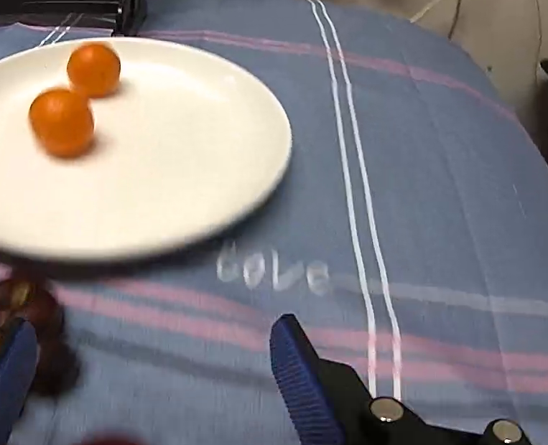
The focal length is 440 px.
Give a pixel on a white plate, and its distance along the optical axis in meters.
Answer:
(198, 174), 0.284 meters

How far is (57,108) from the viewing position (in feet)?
0.808

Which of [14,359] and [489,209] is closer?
[14,359]

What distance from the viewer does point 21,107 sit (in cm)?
30.3

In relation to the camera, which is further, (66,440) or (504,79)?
(504,79)

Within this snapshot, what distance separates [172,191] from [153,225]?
1.26 inches

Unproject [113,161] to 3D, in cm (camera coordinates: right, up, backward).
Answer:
(-10.6, 4.1, -27.9)

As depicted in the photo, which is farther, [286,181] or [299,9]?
[299,9]

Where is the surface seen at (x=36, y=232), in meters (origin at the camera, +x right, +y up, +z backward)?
(-0.132, -0.006, -0.222)

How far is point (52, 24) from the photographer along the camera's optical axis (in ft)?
1.434

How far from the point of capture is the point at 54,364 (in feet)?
0.521

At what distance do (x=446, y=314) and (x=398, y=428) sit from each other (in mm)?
177

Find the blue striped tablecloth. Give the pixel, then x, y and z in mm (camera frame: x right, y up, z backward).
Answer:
(449, 188), at (136, 24, -319)

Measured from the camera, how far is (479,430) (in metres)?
0.187

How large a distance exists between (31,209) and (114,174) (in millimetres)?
60

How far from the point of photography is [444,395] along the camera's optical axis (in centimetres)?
19.9

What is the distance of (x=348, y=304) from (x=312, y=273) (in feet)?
0.091

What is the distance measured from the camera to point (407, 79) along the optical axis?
0.430m

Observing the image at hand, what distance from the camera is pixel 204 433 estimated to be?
172 mm
